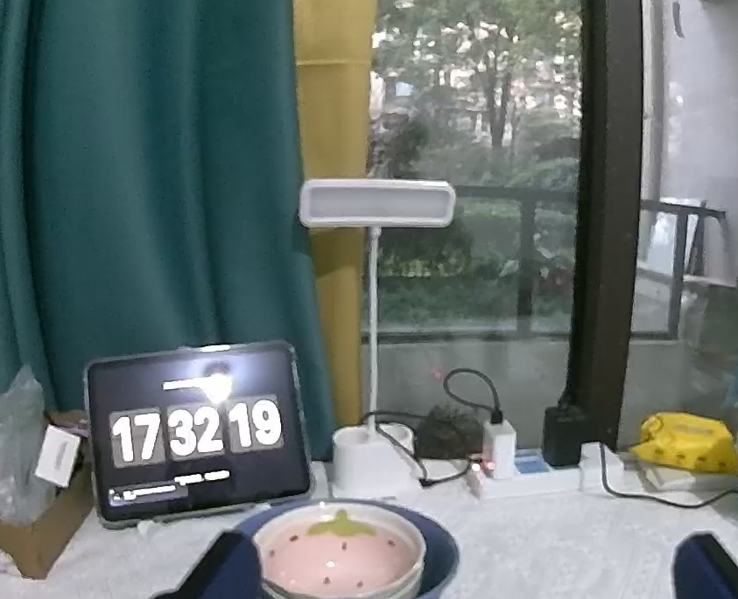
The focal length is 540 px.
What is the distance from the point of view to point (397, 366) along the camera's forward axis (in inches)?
30.40

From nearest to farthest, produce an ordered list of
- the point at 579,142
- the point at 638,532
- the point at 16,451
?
1. the point at 16,451
2. the point at 638,532
3. the point at 579,142

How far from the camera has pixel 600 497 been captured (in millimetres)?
549

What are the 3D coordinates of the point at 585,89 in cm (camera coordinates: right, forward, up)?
(29.6, 69.5, 31.7)

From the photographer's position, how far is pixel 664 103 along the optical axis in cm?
67.6

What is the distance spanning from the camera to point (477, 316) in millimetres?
766

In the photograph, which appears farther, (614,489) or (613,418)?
(613,418)

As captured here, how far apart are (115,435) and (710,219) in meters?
0.873

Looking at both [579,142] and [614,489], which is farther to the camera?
[579,142]

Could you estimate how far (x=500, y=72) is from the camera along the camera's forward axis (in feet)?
2.282

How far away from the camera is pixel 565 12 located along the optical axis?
0.679 metres

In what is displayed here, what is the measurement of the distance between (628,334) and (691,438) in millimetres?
195

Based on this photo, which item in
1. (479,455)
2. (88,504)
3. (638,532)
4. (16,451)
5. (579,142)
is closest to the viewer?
(16,451)

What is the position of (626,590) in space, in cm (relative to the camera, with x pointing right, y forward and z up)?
(22.4, 38.4, -25.6)

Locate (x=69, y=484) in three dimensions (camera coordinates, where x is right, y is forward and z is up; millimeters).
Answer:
(-322, 476, -174)

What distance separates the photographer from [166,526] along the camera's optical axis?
514 mm

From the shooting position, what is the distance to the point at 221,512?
1.771ft

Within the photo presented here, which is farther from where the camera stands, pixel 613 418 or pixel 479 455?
pixel 613 418

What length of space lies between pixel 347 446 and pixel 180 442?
18.6 cm

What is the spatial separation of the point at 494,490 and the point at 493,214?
379mm

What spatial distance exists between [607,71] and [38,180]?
73.5cm

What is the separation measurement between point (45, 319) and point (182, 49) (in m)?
0.365

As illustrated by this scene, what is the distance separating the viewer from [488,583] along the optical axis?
16.58 inches
